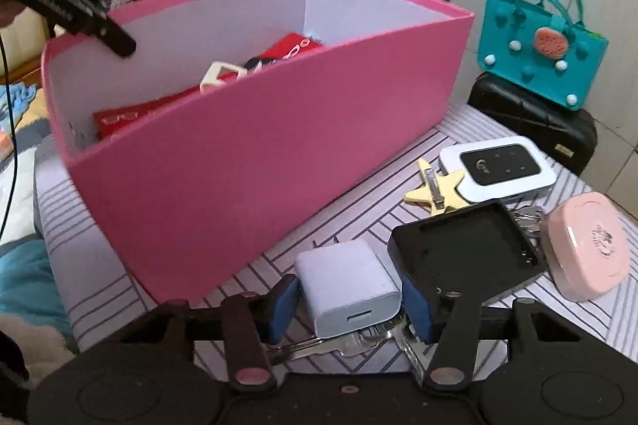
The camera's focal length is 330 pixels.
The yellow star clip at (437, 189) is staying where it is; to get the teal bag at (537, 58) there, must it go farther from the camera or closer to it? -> closer
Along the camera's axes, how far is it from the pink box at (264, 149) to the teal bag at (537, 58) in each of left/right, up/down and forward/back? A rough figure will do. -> right by 19in; up by 13in; forward by 19in
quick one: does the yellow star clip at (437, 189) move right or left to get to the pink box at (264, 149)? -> left
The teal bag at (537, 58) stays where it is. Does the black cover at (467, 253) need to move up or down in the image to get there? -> up
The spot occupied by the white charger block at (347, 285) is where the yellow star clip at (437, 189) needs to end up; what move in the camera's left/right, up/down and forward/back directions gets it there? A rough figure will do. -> left by 2in; down by 2in; back by 4in
